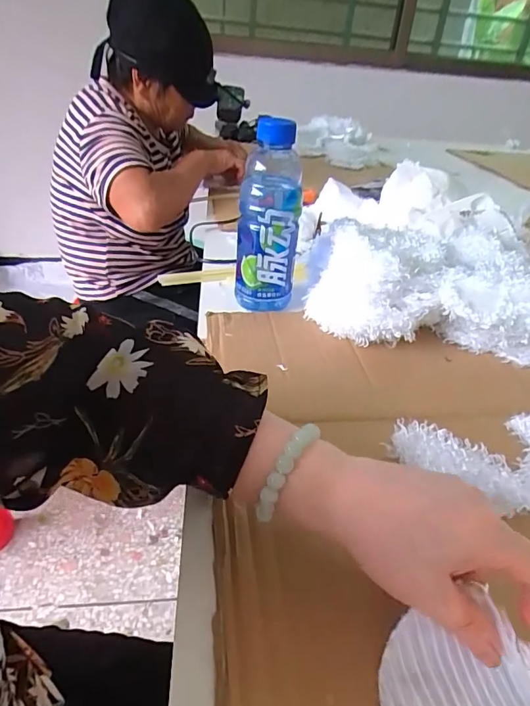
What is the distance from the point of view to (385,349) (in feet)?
1.668

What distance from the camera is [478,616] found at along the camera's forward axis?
9.22 inches

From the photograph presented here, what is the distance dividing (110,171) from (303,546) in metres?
0.720

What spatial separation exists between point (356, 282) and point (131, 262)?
675 millimetres

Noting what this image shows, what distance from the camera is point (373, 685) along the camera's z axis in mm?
237

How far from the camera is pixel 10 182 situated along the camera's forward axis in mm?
1246

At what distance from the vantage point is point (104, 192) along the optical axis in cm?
83.1

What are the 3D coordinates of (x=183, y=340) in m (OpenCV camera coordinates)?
(-0.053, -0.008, 0.294)

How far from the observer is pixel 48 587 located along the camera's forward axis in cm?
104.3

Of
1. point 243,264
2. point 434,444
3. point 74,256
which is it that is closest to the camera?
point 434,444

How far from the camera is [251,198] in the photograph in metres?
0.506

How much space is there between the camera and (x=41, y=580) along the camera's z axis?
3.456 feet

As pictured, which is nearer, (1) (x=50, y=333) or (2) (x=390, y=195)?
(1) (x=50, y=333)

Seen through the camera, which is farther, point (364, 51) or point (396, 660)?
point (364, 51)

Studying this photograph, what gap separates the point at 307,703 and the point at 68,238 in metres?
0.996

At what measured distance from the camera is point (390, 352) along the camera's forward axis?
1.665 ft

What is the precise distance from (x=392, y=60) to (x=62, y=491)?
2492 mm

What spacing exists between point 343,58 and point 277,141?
2289 millimetres

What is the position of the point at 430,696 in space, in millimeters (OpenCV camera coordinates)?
(83, 173, 229)

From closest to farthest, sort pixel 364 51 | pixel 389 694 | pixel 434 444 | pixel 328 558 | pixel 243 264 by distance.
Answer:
pixel 389 694
pixel 328 558
pixel 434 444
pixel 243 264
pixel 364 51

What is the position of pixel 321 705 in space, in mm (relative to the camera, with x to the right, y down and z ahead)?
(29, 179, 230)

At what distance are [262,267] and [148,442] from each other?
0.306m

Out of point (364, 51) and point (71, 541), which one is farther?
point (364, 51)
